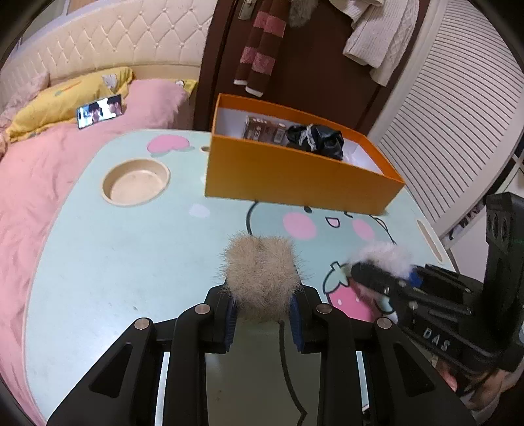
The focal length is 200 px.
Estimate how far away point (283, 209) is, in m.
0.215
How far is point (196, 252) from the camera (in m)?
0.154
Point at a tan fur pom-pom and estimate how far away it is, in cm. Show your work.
Pixel: (261, 275)
Edges: (223, 274), (300, 282)
Size in the image = sqrt((300 - 223)**2 + (282 - 274)**2) = 77 px
Physical size ~ 3.7 cm
Depth = focal length * physical size / size in the image = 200 * 3.7 / 77 = 9.6 cm
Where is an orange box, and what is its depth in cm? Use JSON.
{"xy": [244, 169], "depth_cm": 17.6}
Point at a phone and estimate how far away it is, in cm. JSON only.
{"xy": [106, 108], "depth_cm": 40.0}
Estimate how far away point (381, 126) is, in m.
0.751
